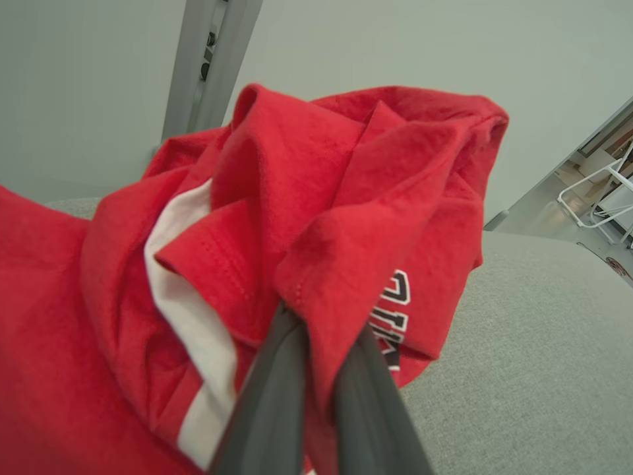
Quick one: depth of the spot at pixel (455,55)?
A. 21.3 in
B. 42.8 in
A.
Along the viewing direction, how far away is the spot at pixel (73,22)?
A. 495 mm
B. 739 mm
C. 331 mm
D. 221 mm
C.
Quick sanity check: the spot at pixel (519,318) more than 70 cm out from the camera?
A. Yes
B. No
B.
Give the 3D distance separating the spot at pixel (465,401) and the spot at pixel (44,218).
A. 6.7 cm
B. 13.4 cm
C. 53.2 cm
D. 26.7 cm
D.
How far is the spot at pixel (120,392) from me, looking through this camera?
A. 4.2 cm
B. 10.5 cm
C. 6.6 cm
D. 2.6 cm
B.
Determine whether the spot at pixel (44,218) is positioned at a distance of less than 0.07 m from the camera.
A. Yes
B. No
B.
